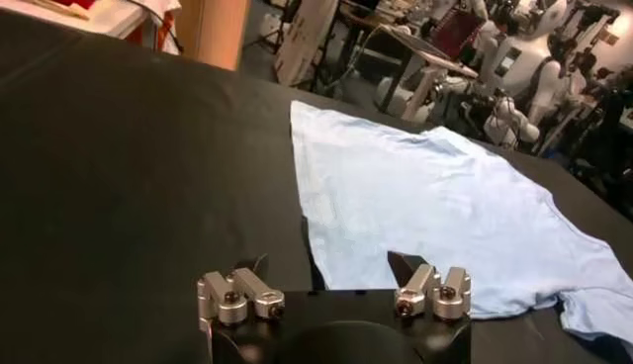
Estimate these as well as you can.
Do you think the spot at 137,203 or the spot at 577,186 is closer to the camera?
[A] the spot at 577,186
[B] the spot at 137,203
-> B
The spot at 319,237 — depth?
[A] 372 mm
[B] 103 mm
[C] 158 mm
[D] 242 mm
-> A
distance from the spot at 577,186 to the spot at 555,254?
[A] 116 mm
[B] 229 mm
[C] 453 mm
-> C
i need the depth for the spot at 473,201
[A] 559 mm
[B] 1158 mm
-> A
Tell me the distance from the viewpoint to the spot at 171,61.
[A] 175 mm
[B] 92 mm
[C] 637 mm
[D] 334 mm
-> C
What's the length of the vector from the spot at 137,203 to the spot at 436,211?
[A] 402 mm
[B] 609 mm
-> A
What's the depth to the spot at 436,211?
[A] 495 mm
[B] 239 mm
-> A
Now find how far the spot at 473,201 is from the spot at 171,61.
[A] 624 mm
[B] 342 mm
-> A
